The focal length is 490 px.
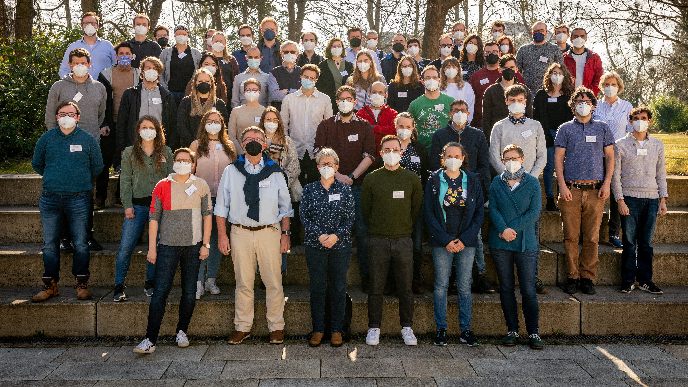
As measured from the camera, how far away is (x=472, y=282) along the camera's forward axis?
569cm

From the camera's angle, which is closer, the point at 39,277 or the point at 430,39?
the point at 39,277

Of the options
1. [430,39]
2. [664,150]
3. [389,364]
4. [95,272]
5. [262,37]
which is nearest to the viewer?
[389,364]

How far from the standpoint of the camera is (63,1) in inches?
624

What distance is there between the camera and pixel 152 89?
641 cm

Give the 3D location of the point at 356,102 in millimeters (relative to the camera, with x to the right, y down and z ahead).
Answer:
(151, -1107, 6043)

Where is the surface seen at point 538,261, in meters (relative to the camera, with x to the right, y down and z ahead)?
(2.34, 0.82, 5.94)

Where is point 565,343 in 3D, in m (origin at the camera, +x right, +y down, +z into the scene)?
(2.28, 1.55, 5.10)

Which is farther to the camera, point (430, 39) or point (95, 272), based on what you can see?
point (430, 39)

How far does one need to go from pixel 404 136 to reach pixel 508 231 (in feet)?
4.98

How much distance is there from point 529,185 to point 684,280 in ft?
9.11

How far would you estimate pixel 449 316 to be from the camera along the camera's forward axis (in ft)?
17.5

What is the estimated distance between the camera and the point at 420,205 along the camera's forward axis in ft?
16.9

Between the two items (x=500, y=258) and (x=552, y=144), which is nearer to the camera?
(x=500, y=258)

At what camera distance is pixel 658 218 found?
6754mm

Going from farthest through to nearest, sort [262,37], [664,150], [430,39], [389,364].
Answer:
[430,39] → [664,150] → [262,37] → [389,364]

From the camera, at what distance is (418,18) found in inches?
785

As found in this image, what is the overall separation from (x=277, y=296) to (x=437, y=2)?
904 cm

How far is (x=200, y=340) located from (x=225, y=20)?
15088 millimetres

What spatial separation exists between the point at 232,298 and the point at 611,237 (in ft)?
16.0

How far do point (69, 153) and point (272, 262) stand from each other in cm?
257

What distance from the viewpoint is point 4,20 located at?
1260 centimetres

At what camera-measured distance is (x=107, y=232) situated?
6.51 meters
